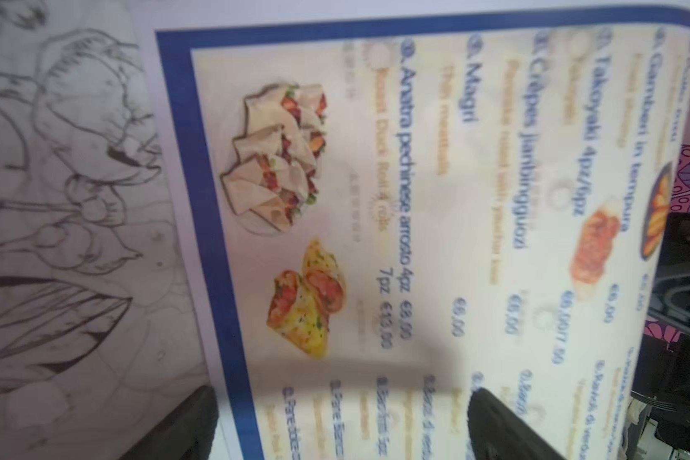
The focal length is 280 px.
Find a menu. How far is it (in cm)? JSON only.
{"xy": [348, 216], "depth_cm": 8.7}
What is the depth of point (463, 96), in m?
0.08
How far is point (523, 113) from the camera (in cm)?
8.3
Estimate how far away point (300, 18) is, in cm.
7.3
